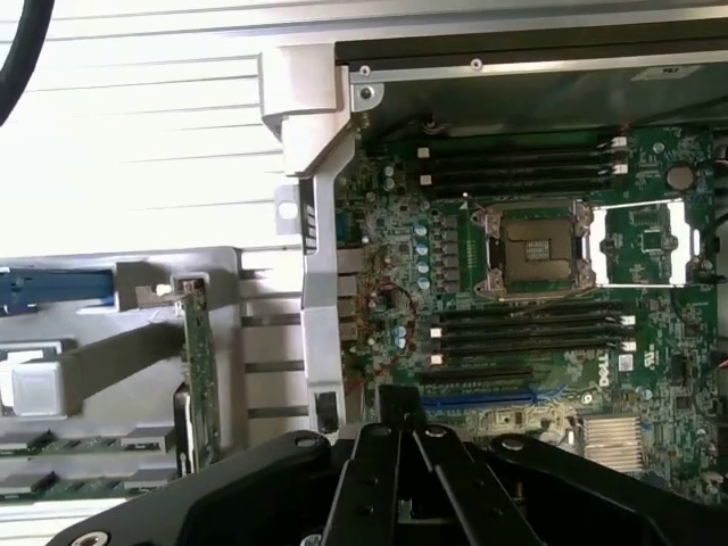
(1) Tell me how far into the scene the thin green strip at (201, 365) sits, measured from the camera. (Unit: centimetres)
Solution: 31.3 cm
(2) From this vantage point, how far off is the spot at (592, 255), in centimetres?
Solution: 34.3 cm
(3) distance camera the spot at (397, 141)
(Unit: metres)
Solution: 0.347 m
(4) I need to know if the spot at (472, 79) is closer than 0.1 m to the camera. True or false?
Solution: false
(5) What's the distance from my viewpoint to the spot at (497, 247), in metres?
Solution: 0.349 m
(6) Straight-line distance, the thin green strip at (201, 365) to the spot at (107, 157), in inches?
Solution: 7.8 in
